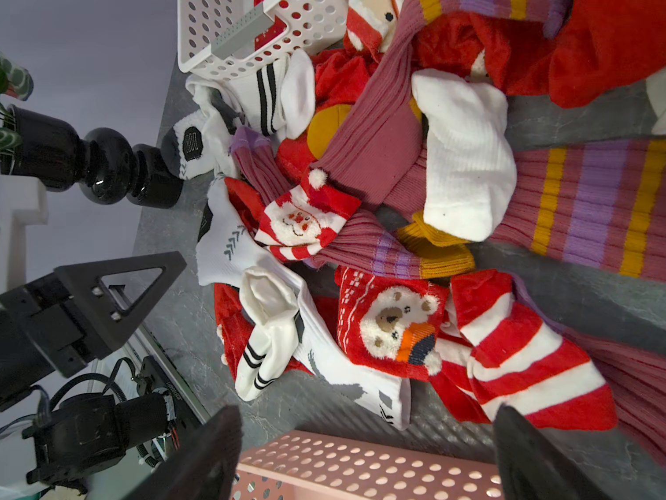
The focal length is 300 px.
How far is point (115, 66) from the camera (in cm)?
50.5
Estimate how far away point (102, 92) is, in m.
0.508
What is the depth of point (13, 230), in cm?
19.9
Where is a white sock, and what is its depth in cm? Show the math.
Location: (472, 175)
Edge pixels: (459, 78), (474, 240)
Size in the image = √((474 − 459)² + (240 − 78)²) = 163 px
True size ≈ 10.8 cm
Depth = focal length × true size / size in the image = 300 × 10.8 / 163 = 19.9 cm
